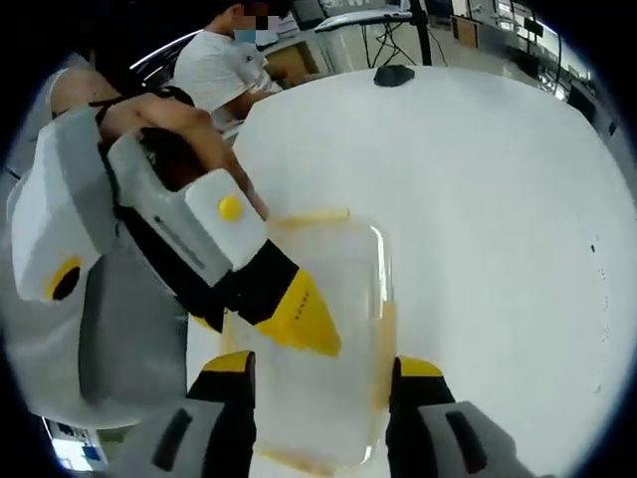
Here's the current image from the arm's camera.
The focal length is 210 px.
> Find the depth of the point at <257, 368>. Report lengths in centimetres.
19.4 centimetres
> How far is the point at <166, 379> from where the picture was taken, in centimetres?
20.8 centimetres
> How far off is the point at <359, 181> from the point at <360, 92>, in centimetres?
24.6 centimetres
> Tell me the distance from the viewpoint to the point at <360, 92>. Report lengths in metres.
0.314 metres
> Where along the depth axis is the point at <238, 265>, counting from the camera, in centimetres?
6.6 centimetres
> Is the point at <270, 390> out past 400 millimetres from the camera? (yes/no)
no
